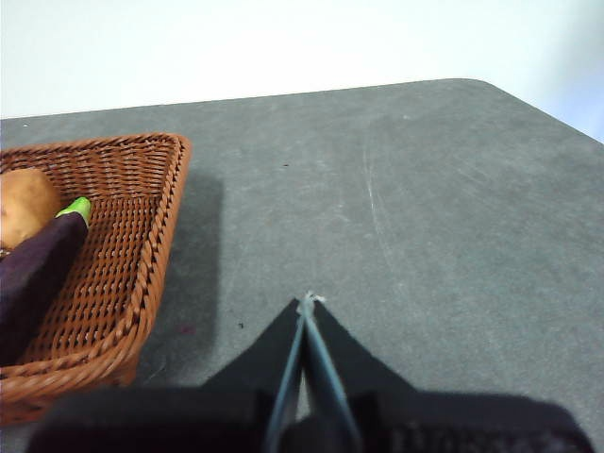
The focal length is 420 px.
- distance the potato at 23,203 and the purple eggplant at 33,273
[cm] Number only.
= 7.3
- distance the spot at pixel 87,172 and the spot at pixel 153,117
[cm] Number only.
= 27.8
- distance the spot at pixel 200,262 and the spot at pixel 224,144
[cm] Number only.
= 24.6
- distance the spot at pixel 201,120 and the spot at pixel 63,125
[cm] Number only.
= 20.5
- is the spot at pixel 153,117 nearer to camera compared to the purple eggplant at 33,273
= no
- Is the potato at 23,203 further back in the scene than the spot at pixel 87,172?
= no
